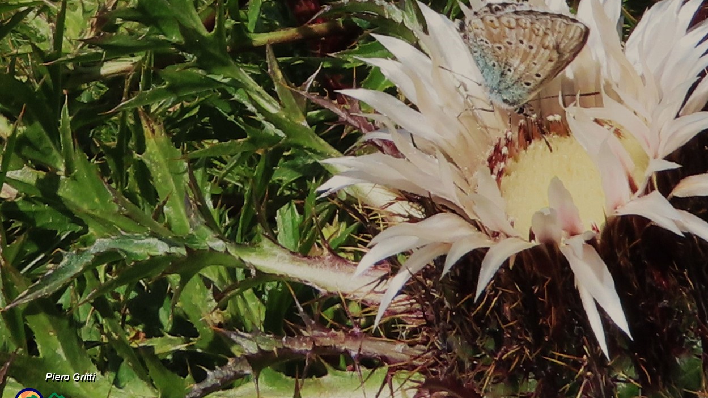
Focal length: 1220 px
breadth of the yellow flower center - 1.0 inches
the butterfly width - 0.7 inches
more distant: the green leaf at [93, 261] or the butterfly - the green leaf
sensor-to-yellow flower center distance - 7.9 inches
